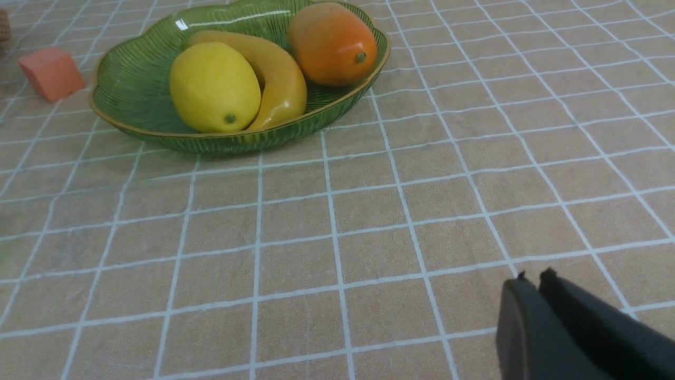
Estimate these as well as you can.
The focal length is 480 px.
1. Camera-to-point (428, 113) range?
Point (428, 113) sits 38.9 centimetres from the camera.
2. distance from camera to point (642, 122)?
The camera depth at point (642, 122) is 35.8 centimetres.
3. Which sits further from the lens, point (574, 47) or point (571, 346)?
Of point (571, 346) and point (574, 47), the camera is farther from point (574, 47).
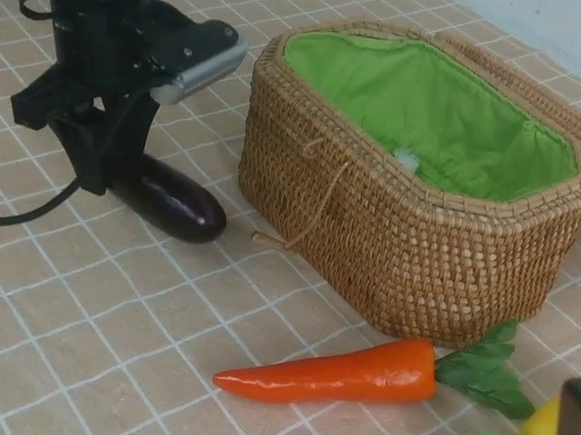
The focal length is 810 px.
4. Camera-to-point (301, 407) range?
Point (301, 407) sits 52.4 centimetres from the camera.
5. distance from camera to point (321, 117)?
The camera depth at point (321, 117) is 57.0 centimetres.
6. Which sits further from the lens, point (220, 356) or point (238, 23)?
Of point (238, 23) and point (220, 356), the camera is farther from point (238, 23).
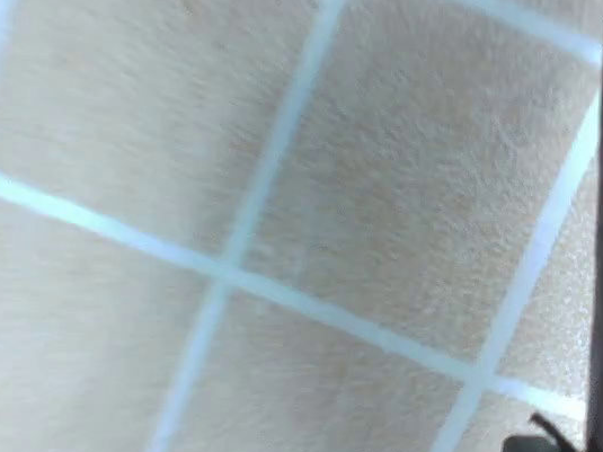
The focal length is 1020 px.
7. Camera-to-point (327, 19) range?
Point (327, 19) sits 14.6 centimetres from the camera.
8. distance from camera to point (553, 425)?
The camera depth at point (553, 425) is 16.2 centimetres.
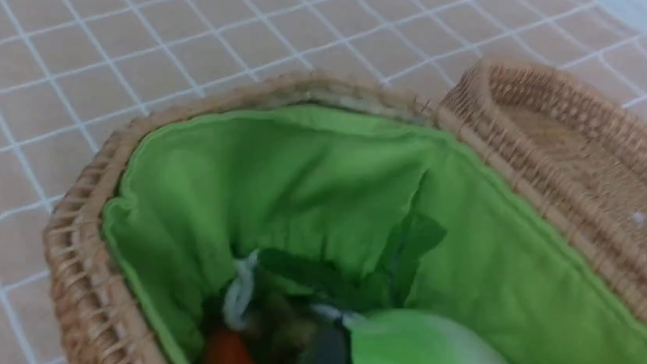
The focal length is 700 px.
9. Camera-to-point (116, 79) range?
Point (116, 79) sits 46.2 centimetres from the camera.
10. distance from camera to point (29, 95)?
The camera depth at point (29, 95) is 44.1 centimetres.
